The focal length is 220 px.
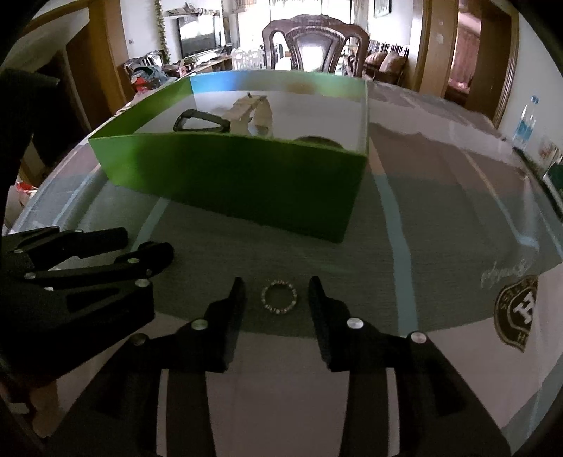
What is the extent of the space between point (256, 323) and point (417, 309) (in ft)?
0.352

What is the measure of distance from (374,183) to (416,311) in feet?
0.412

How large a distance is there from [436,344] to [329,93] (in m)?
0.288

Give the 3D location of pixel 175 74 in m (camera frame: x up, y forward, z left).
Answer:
(2.315, 2.365, 1.547)

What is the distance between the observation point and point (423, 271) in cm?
13.4

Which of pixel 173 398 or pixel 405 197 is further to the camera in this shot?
pixel 405 197

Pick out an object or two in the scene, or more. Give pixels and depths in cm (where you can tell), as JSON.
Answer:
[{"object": "patterned tablecloth", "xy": [440, 218], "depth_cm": 16.4}, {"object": "water bottle", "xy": [526, 118]}, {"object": "wooden chair", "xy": [313, 46], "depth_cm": 65.9}, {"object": "studded silver ring", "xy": [278, 297]}]

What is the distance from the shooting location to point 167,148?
130 mm

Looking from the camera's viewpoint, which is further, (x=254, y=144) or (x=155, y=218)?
(x=155, y=218)

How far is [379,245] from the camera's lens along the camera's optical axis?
0.493 feet

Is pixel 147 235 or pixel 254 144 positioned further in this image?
pixel 147 235

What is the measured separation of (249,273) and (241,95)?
0.826 feet

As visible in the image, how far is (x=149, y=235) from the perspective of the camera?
0.164m

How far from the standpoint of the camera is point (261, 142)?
102mm

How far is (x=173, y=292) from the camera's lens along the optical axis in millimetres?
133

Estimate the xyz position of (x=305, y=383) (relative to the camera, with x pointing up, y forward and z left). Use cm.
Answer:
(-8.5, 9.7, -1.5)

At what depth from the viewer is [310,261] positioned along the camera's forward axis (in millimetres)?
146

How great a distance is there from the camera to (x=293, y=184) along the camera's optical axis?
4.71 inches
